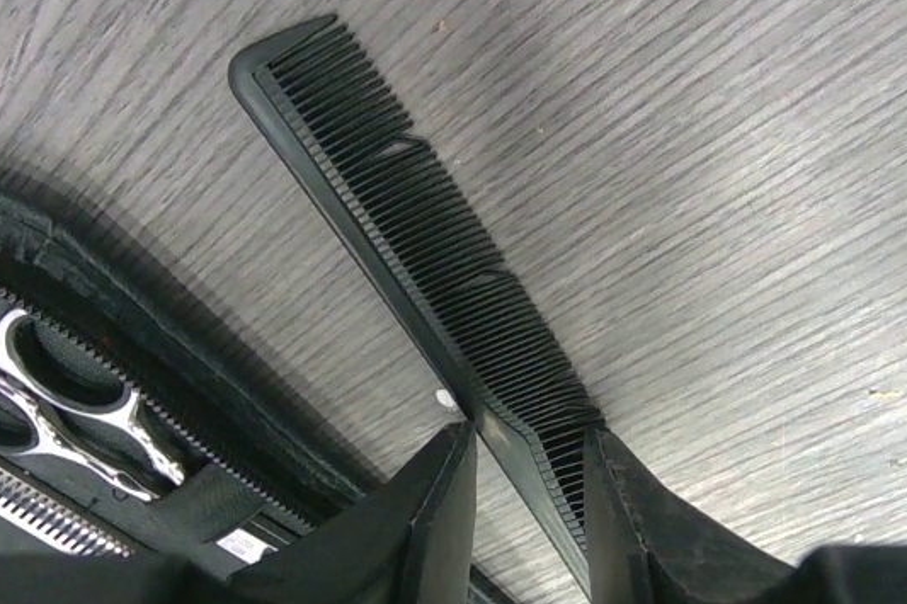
Query: Operator check: the scissors at pixel column 0, row 371 left or right of TCP?
Result: Left.
Query: How far in front of the tool tip does the scissors at pixel column 0, row 371 sit along the gripper's axis, ignoring sideways offset?
Result: Approximately 0.2 in.
